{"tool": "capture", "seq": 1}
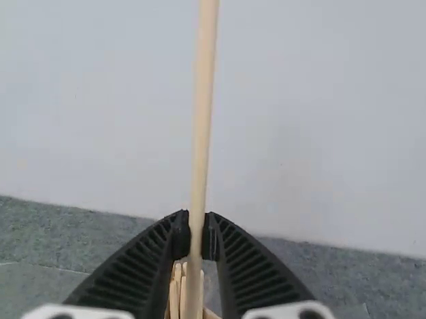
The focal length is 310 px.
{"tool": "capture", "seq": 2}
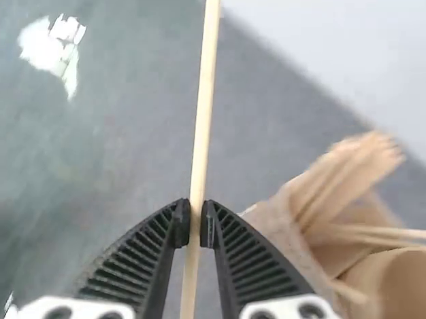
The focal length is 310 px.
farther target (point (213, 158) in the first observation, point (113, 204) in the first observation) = point (113, 204) in the first observation
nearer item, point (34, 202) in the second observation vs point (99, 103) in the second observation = point (34, 202) in the second observation
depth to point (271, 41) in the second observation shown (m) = 0.456
